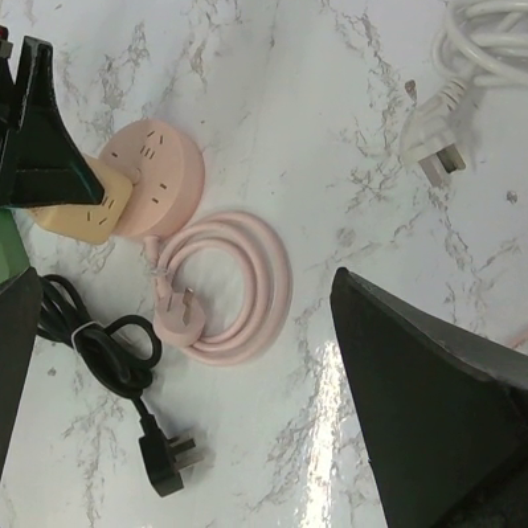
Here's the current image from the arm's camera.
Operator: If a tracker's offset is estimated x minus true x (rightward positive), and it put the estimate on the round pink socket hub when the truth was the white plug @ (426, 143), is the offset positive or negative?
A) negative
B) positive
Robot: A)
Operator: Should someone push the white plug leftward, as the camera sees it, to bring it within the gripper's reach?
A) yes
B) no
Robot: A)
